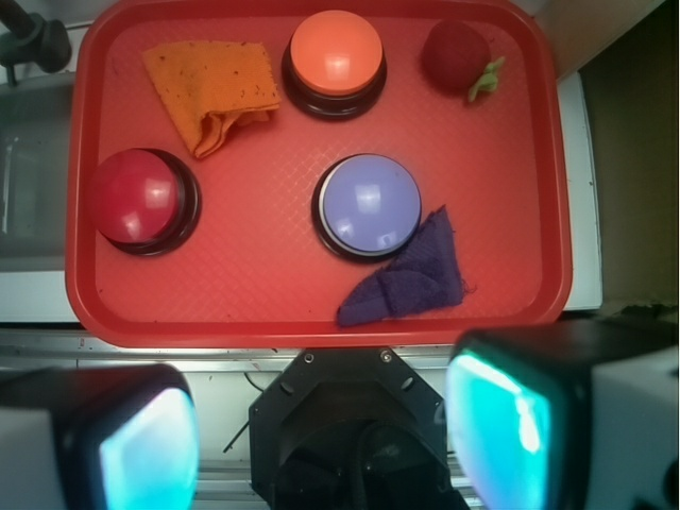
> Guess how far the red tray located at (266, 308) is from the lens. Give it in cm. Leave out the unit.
29.4
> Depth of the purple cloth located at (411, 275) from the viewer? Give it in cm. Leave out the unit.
27.3
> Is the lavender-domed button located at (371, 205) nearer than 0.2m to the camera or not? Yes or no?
No.
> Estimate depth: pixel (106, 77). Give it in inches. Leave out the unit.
12.2
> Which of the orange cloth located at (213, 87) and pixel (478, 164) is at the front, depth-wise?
orange cloth located at (213, 87)
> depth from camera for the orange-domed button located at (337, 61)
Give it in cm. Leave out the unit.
27.5
